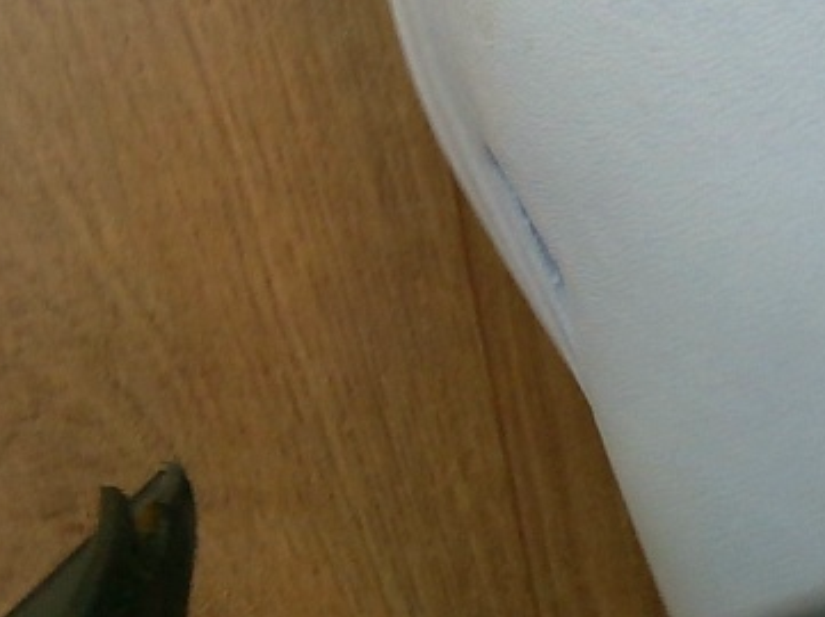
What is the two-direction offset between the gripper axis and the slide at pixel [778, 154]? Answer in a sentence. Relative to where the gripper currently aims, the slide at pixel [778, 154] lies 2.2 centimetres to the right and 4.5 centimetres up.
